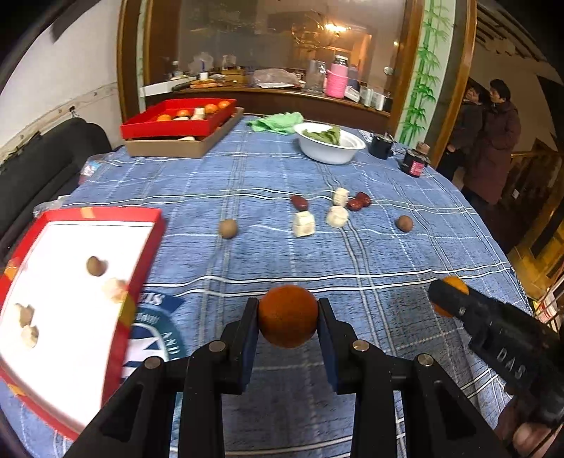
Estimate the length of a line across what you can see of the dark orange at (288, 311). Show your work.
Physical size ≈ 3.4 cm
Edges: (288, 284), (288, 348)
Size in the image = 348 - 284 = 64 px
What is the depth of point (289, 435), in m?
0.116
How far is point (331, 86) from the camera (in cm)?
65.4
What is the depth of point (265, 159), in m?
0.392
